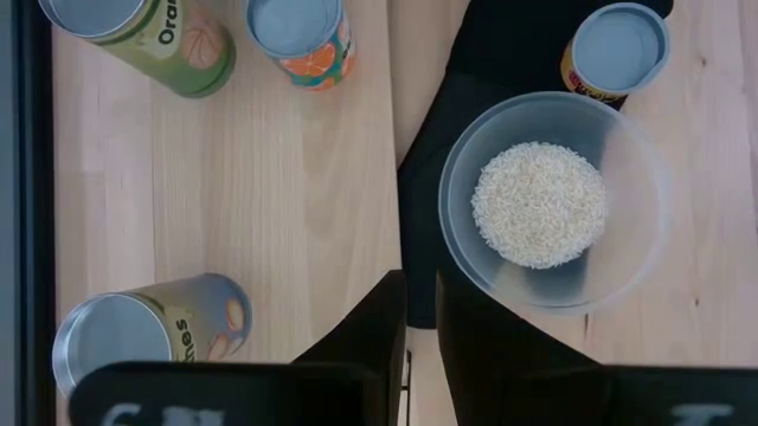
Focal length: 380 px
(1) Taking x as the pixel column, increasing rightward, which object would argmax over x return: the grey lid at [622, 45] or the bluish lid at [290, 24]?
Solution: the grey lid
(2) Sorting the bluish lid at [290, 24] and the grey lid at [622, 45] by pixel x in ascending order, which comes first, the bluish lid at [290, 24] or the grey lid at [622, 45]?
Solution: the bluish lid
